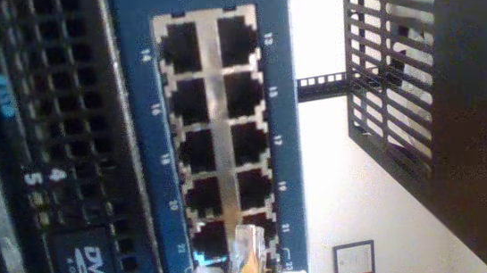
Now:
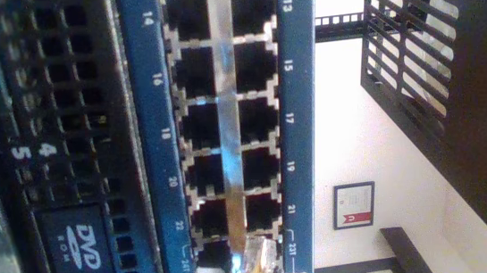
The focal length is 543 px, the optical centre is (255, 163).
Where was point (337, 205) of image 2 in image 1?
[337, 266]
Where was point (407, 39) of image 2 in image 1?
[388, 89]
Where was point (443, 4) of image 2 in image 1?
[418, 53]
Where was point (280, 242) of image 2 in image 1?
[278, 261]
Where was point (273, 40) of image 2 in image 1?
[258, 70]
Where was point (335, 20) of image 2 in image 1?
[320, 80]
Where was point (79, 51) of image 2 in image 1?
[86, 83]
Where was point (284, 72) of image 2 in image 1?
[270, 98]
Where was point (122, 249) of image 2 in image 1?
[128, 270]
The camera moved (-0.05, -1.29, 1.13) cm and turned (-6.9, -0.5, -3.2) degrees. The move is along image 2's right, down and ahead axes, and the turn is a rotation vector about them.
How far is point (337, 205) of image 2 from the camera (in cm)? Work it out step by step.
Match in image 1: (337, 266)
Lens distortion: small
Without the rotation = (337, 266) rotated by (6.9, 0.5, 3.2) degrees = (337, 204)
Disparity in y = 204 - 205 = -1 px, too small to triangulate
Depth by eye ≈ 521.6 cm
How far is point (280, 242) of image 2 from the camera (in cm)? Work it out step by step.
Match in image 1: (278, 261)
Lens distortion: small
Without the rotation = (278, 261) rotated by (6.9, 0.5, 3.2) degrees = (279, 196)
Disparity in y = 196 - 242 = -46 px
Pixels from centre = 196 - 163 = 33 px
Depth = (focal length · move down - pixels from centre · move ahead) / disparity = (543 · (-1.29) - 33 · 1.13) / (-46) = (-700.47 - 37.29) / (-46) = -737.76 / (-46) = 16.0 cm
